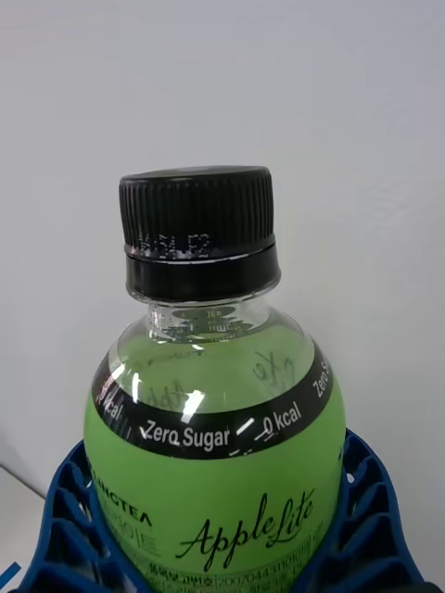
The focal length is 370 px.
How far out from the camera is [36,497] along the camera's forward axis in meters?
0.61

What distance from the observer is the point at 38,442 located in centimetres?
51.9

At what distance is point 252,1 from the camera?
20.1 centimetres

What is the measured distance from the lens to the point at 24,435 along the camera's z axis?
1.757 feet

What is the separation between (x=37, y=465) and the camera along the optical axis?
559 mm
